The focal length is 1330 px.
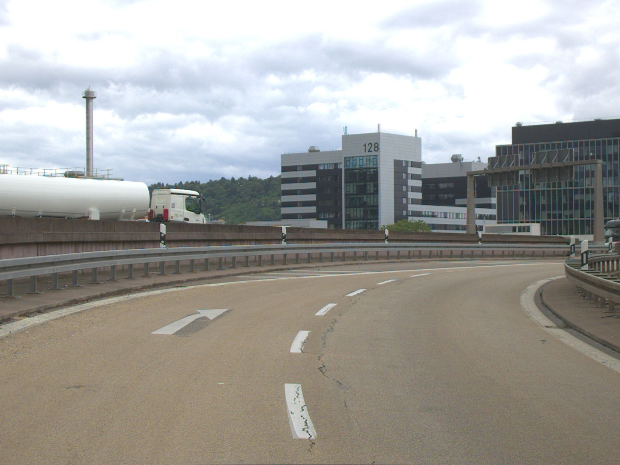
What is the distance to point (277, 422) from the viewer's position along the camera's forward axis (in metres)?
10.0

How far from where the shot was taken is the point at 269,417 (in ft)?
33.9

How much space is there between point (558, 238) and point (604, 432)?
64927mm

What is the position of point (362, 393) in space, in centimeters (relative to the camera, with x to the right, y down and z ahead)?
(47, 145, 1205)

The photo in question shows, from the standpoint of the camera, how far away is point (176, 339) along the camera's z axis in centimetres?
1625

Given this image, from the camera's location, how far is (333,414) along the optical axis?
1060 centimetres

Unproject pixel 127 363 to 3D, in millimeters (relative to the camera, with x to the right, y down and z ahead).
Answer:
(-1860, 1331, 13540)

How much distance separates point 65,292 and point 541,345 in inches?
357

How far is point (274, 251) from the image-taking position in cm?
3975

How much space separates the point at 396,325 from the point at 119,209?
48532 mm

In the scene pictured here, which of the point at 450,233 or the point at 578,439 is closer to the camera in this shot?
the point at 578,439

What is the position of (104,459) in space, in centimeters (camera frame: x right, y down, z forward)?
(-129, 141, 828)

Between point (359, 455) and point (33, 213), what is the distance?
190 ft

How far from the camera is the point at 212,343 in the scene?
631 inches

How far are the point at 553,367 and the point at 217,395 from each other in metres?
4.97

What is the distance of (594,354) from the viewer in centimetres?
1668

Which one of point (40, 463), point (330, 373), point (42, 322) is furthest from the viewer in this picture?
point (42, 322)

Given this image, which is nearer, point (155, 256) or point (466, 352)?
point (466, 352)

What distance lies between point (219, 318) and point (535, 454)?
1122 cm

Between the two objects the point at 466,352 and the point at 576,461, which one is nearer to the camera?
the point at 576,461

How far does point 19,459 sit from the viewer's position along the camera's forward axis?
8.21m

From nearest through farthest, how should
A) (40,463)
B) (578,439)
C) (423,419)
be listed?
(40,463)
(578,439)
(423,419)

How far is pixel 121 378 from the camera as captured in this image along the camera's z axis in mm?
12354
